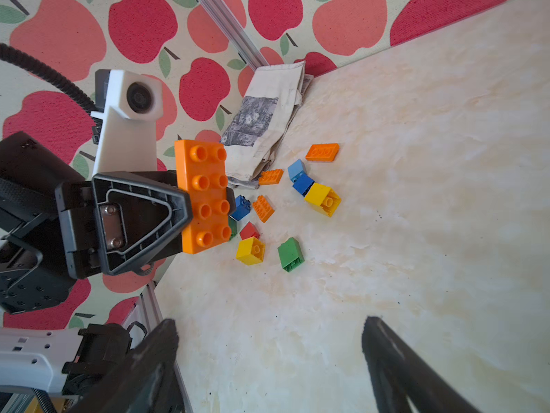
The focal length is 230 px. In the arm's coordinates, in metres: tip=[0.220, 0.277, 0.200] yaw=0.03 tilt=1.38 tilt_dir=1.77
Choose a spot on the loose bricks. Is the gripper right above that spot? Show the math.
Loose bricks: pixel (251, 250)
Where the gripper would land: (416, 409)
Gap right in the image ≈ -0.167 m
Gap up in the image ≈ 0.208 m
Image right, in the arm's axes = (cos(yaw), sin(yaw)) = (cos(0.03), sin(0.03)) = (1.000, 0.030)
Image up, in the arm's axes = (-sin(yaw), cos(yaw)) = (-0.030, 1.000)
Move = gap right × image right + gap up × image up = -0.167 × (1.000, 0.030) + 0.208 × (-0.030, 1.000) = (-0.173, 0.203) m
New position = tip + move = (0.220, 0.277) + (-0.173, 0.203) = (0.047, 0.480) m
Length of the move = √((-0.173)² + 0.203²) = 0.267 m
Lined up (within 0.02 m)? 0.267 ≥ 0.02, so no
